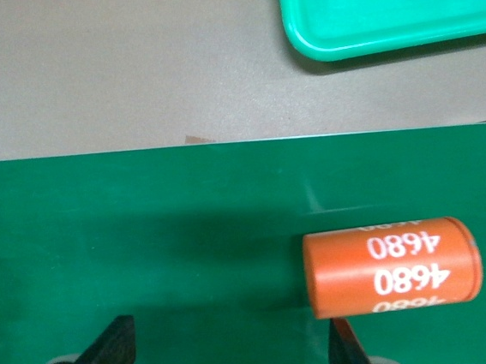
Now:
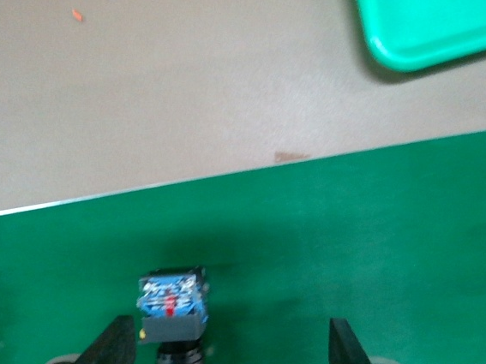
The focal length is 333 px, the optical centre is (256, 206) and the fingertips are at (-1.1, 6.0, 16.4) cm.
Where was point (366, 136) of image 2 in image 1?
[284, 127]
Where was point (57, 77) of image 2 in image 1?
out of view
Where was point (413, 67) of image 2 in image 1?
[335, 57]
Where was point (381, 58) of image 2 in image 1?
[301, 46]
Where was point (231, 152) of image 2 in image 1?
[138, 131]
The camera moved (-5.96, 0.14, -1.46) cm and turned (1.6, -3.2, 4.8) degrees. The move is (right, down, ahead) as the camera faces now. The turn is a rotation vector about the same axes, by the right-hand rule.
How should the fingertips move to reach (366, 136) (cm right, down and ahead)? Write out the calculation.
Match in image 1: (284, 127)
Lens distortion: small
Without the rotation = (284, 127) rotated by (-1.6, 3.2, -4.8) degrees = (296, 133)
Parallax in x = 296 − 366 = -70 px
Pixels from centre = 296 − 256 = 40 px
Depth = (focal length × move right − pixels from centre × move ahead) / parallax = (333 × (-5.96) − 40 × (-1.46)) / (-70) = (-1984.68 − (-58.4)) / (-70) = -1926.28 / (-70) = 27.5 cm
Right of the camera = (x − centre x) × depth / focal length = (366 − 256) × 27.5 / 333 = 9.1 cm
Down from the camera = (y − centre y) × depth / focal length = (136 − 206) × 27.5 / 333 = -5.8 cm
Offset = (right, down, depth) − fingertips = (9.1, -5.8, 27.5) − (-1.1, 6.0, 16.4) = (10.2, -11.8, 11.1) cm
Between the fingers? no
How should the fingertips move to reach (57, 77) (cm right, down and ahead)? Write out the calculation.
Match in image 1: out of view, so can't triangulate
Depth by eye ≈ 27.7 cm
Right of the camera ≈ -16.8 cm
Down from the camera ≈ -10.9 cm
Offset = (right, down, depth) − fingertips = (-16.8, -10.9, 27.7) − (-1.1, 6.0, 16.4) = (-15.7, -16.9, 11.3) cm
Between the fingers? no
